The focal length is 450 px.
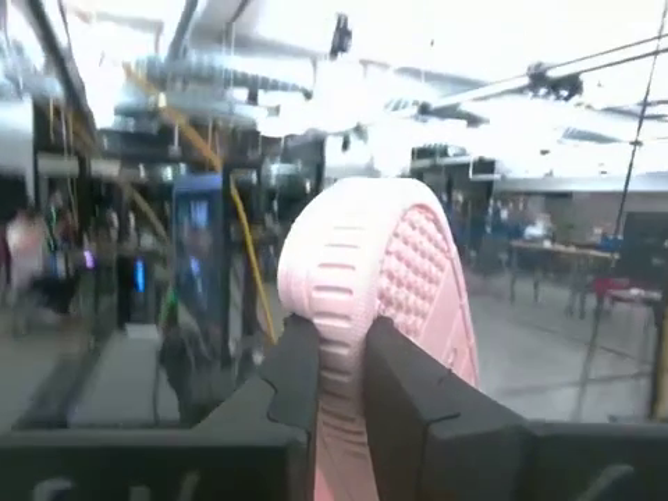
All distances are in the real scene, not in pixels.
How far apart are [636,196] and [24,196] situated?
18.404 ft

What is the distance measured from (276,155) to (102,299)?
7.964 ft

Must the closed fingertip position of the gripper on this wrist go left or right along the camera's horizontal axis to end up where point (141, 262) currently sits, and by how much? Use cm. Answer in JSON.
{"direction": "left", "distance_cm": 126.3}

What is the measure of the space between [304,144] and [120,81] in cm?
189.9

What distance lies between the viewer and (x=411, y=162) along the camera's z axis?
207.98 inches

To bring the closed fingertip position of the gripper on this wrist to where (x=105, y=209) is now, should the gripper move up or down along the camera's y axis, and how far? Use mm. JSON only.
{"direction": "up", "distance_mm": 382}

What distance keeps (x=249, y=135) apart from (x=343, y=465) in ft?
15.76

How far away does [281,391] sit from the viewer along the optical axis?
0.07 m

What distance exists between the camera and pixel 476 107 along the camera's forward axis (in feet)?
16.69

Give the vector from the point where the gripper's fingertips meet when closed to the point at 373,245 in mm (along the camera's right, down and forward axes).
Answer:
(7, -21, -6)

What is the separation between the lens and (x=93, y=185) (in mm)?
3833

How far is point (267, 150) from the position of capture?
15.551ft

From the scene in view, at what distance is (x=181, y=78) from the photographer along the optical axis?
4.36m

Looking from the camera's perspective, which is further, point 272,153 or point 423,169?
point 423,169

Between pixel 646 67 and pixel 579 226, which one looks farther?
pixel 579 226

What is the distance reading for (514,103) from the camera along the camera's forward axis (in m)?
4.95

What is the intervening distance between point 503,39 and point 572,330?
9.545 feet

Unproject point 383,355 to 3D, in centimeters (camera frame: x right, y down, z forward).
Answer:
(0.9, 1.9, 8.3)

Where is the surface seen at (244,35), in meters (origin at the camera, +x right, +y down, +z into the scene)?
(-0.905, -2.157, 4.457)

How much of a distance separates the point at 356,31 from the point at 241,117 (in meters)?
1.45

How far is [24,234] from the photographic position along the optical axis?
3.53m

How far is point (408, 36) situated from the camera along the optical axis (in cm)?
461.3

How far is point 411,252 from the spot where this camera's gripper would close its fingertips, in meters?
0.03

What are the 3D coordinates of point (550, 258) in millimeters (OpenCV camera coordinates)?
(2232, 81, 4838)

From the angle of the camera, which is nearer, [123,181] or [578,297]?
[123,181]

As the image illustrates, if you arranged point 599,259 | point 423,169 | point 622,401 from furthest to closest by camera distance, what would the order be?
point 423,169 → point 599,259 → point 622,401

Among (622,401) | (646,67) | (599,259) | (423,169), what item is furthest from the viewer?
(423,169)
